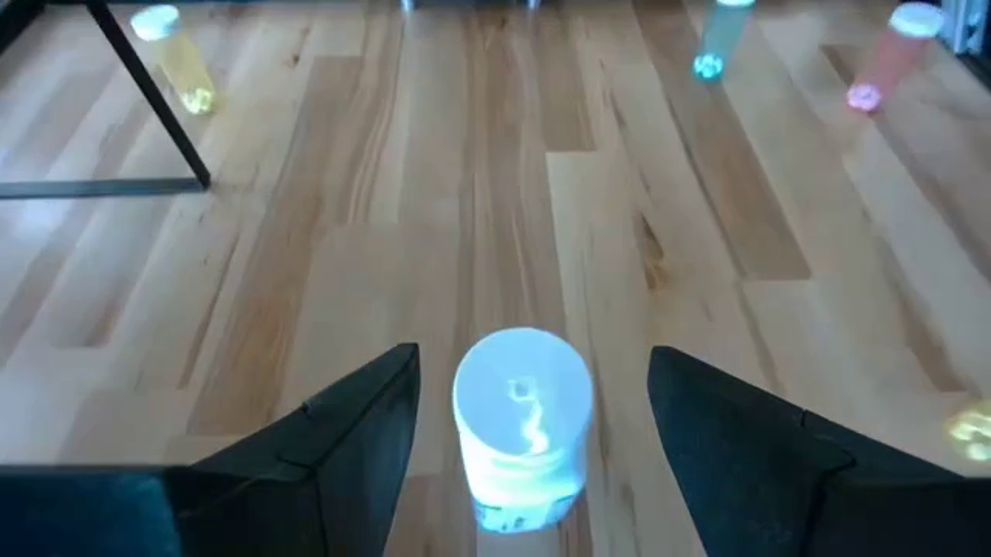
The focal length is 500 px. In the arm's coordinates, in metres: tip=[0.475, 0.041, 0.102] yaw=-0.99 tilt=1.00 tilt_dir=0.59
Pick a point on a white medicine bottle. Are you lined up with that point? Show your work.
White medicine bottle: at (521, 426)
Spot straight below the gripper: (540, 422)
Gap right in the picture ≈ -0.006 m
Gap up in the picture ≈ -0.001 m
Picture right, in the arm's axes = (cos(yaw), sin(yaw)) = (cos(-0.99), sin(-0.99)) = (0.549, -0.836)
Picture up, in the arm's axes = (-sin(yaw), cos(yaw)) = (0.836, 0.549)
Move = gap right · picture right + gap up · picture up = -0.006 · (0.549, -0.836) + (-0.001) · (0.836, 0.549) = (-0.004, 0.004) m
Target = tip + move = (0.475, 0.041) + (-0.004, 0.004) = (0.471, 0.045) m
Length of the move = √((-0.004)² + 0.004²) = 0.006 m
Lined up (within 0.02 m)? 0.006 < 0.02, so yes
